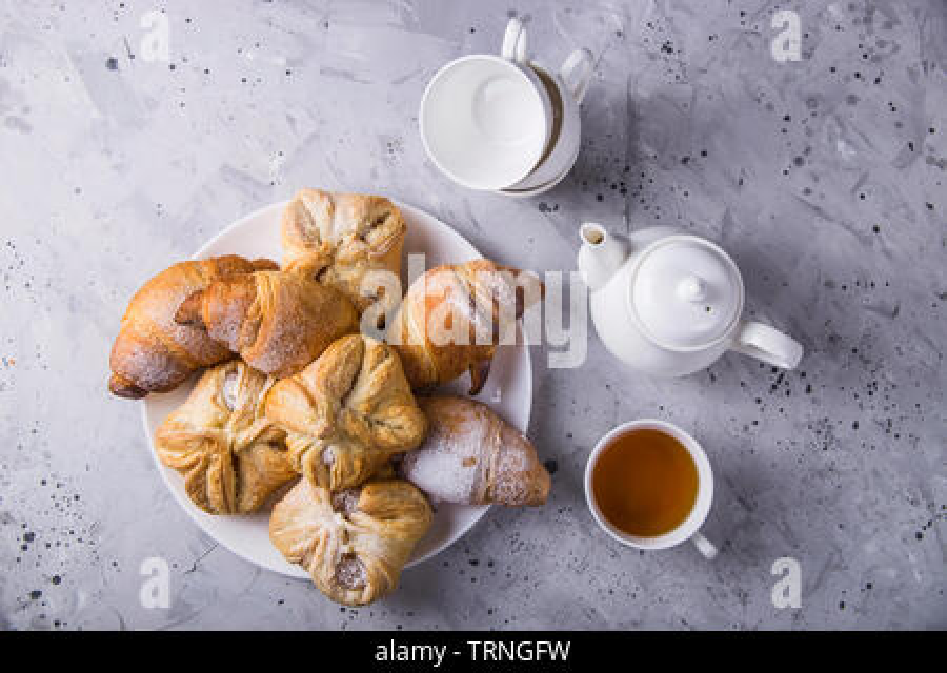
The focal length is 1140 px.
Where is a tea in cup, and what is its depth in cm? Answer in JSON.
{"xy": [651, 486], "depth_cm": 81.5}
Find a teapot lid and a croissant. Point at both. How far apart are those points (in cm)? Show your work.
Teapot lid: pixel (687, 293), depth ≈ 70.7 cm
Croissant: pixel (272, 318), depth ≈ 73.1 cm
Difference in the image plane ≈ 26.2 cm
Depth difference = 73.1 - 70.7 = 2.4 cm
Straight-line distance = √(difference in the image plane² + depth difference²) = √(26.2² + 2.4²) = 26.3 cm
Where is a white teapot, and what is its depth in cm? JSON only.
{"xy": [672, 301], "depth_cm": 72.3}
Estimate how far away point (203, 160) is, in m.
0.877
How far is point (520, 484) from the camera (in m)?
0.771
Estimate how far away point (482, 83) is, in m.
0.813
